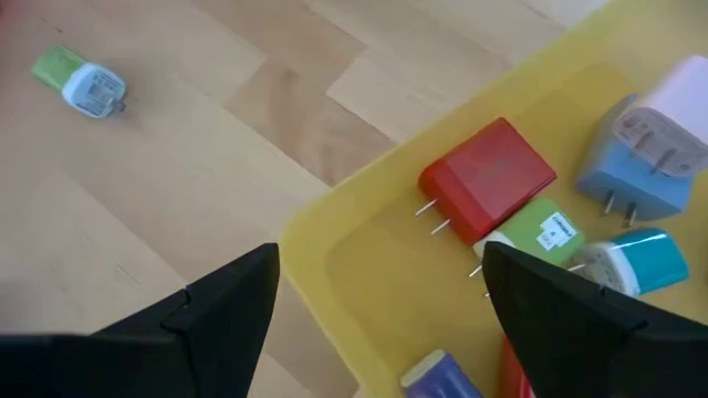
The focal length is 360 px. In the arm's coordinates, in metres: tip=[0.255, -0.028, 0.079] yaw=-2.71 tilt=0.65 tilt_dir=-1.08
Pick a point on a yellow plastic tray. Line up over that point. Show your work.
Yellow plastic tray: pixel (377, 274)
Spot straight below the gripper: (380, 281)
Offset right in the image ≈ -0.001 m
Offset up in the image ≈ 0.004 m
Image right, in the arm's axes = (cos(yaw), sin(yaw)) = (cos(-2.71), sin(-2.71)) = (-0.908, -0.418)
Image up, in the arm's axes = (-sin(yaw), cos(yaw)) = (0.418, -0.908)
Move = offset right * image right + offset up * image up = -0.001 * (-0.908, -0.418) + 0.004 * (0.418, -0.908) = (0.003, -0.003) m
New position = tip + move = (0.255, -0.028) + (0.003, -0.003) = (0.258, -0.031) m
Distance to move = sqrt(0.003^2 + (-0.003)^2) = 0.004 m
Already lined up (within 0.02 m)? 0.004 < 0.02, so yes
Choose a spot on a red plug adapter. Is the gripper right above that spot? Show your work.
Red plug adapter: pixel (478, 184)
Spot straight below the gripper: (380, 281)
Offset right in the image ≈ 0.049 m
Offset up in the image ≈ 0.048 m
Image right, in the arm's axes = (cos(yaw), sin(yaw)) = (cos(-2.71), sin(-2.71)) = (-0.908, -0.418)
Image up, in the arm's axes = (-sin(yaw), cos(yaw)) = (0.418, -0.908)
Move = offset right * image right + offset up * image up = 0.049 * (-0.908, -0.418) + 0.048 * (0.418, -0.908) = (-0.024, -0.064) m
New position = tip + move = (0.255, -0.028) + (-0.024, -0.064) = (0.231, -0.092) m
Distance to move = sqrt((-0.024)^2 + (-0.064)^2) = 0.068 m
Lined up (within 0.02 m)? 0.068 >= 0.02, so no
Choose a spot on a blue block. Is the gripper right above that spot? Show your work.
Blue block: pixel (615, 173)
Spot straight below the gripper: (380, 281)
Offset right in the image ≈ 0.119 m
Offset up in the image ≈ 0.052 m
Image right, in the arm's axes = (cos(yaw), sin(yaw)) = (cos(-2.71), sin(-2.71)) = (-0.908, -0.418)
Image up, in the arm's axes = (-sin(yaw), cos(yaw)) = (0.418, -0.908)
Move = offset right * image right + offset up * image up = 0.119 * (-0.908, -0.418) + 0.052 * (0.418, -0.908) = (-0.086, -0.097) m
New position = tip + move = (0.255, -0.028) + (-0.086, -0.097) = (0.169, -0.125) m
Distance to move = sqrt((-0.086)^2 + (-0.097)^2) = 0.130 m
Lined up (within 0.02 m)? 0.130 >= 0.02, so no
